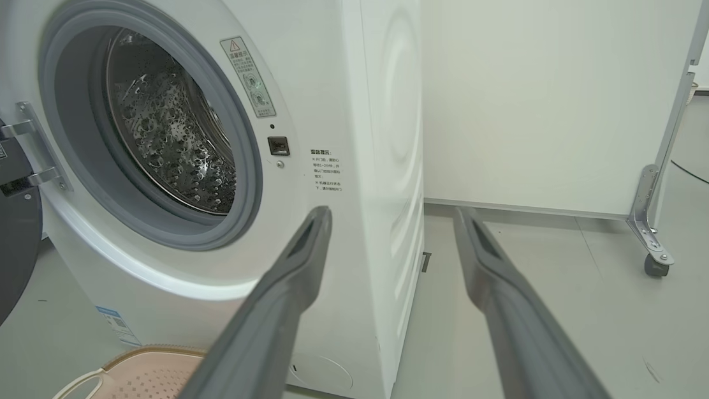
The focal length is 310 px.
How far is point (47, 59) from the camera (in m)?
0.37
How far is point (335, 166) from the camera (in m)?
0.32
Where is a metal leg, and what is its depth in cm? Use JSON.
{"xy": [659, 262], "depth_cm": 71.3}
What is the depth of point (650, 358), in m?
0.56
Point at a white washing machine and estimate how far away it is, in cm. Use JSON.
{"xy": [209, 78], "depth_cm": 32.2}
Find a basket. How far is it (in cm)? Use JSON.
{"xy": [143, 378], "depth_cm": 51.3}
